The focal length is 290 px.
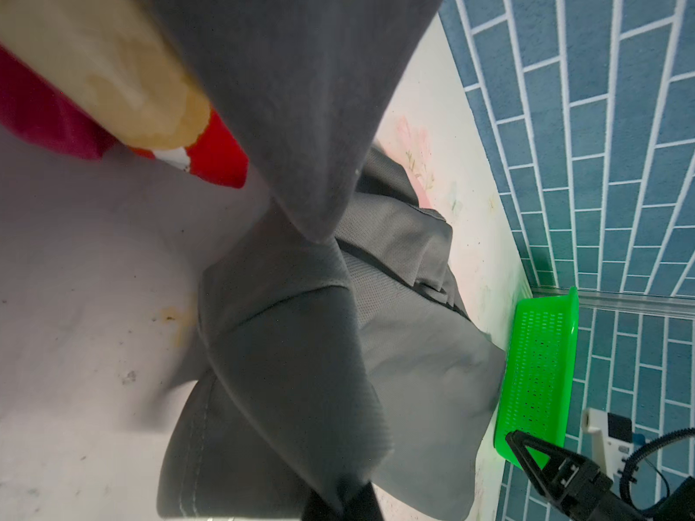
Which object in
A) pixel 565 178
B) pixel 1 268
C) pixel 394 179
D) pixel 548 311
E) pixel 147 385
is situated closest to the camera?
pixel 1 268

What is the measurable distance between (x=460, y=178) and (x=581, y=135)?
175 mm

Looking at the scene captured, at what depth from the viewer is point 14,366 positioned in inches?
3.56

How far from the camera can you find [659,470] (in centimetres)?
58.5

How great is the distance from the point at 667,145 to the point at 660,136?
1.9 centimetres

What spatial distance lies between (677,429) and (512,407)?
1.135 feet

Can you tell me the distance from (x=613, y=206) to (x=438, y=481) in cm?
49.2

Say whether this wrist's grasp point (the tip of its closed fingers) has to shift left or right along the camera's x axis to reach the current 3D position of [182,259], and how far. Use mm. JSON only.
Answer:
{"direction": "left", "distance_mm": 72}

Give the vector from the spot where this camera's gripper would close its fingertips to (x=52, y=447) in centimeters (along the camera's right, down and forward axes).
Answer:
(-10.3, 0.5, 0.7)

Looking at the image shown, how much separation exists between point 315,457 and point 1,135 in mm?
130

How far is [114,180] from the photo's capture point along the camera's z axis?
11.1 centimetres

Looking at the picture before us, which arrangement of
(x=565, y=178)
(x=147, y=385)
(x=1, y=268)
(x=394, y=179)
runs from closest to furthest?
(x=1, y=268) < (x=147, y=385) < (x=394, y=179) < (x=565, y=178)

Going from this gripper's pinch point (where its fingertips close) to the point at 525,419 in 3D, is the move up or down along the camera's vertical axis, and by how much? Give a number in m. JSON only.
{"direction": "down", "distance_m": 0.233}

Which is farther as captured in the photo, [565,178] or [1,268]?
[565,178]

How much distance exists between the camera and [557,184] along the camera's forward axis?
1.627 feet

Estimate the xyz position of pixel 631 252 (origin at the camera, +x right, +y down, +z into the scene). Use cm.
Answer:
(55.5, -1.4, 58.9)

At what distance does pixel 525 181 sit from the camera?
20.23 inches

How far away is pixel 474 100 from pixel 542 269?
1.773 feet

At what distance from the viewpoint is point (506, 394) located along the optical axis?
1.942 feet

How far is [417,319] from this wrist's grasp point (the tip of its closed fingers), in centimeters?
19.3

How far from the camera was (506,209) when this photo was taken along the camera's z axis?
599mm

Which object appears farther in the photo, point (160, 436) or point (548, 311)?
point (548, 311)

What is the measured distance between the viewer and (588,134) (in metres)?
0.403

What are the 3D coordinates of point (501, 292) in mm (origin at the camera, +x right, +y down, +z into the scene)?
(321, 66, 615)

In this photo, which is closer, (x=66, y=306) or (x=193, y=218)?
(x=66, y=306)

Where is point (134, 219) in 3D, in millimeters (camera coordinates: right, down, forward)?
(-86, -15, 116)

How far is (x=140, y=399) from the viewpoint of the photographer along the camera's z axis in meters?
0.118
